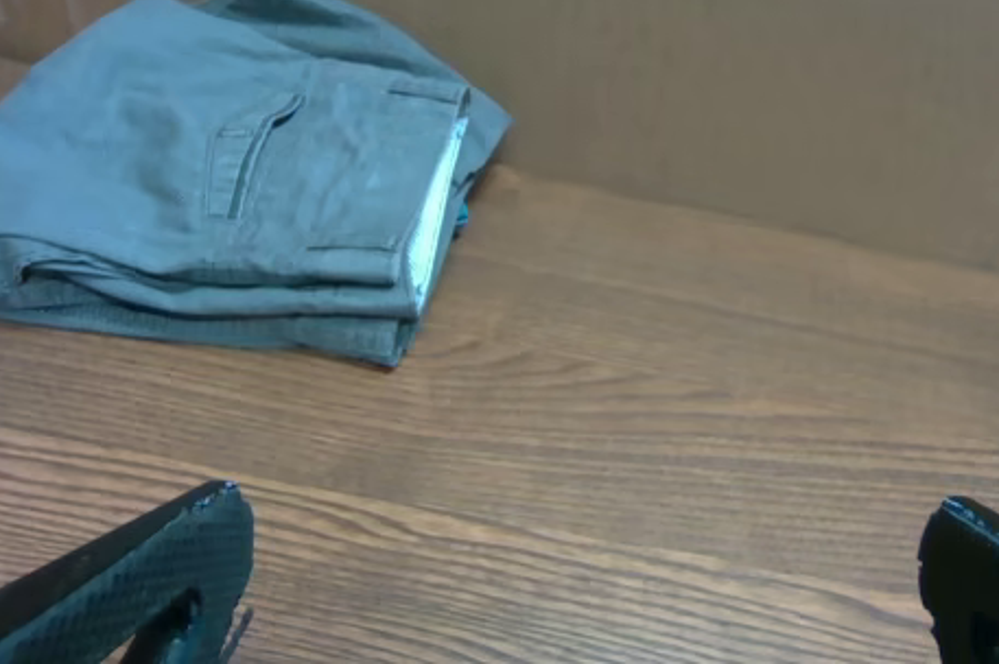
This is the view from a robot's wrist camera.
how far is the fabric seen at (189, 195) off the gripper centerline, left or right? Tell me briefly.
About 21.5 cm left, I think.
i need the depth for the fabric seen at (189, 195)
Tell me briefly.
It's about 37.4 cm away.
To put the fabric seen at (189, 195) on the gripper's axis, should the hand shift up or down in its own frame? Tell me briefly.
Move down.
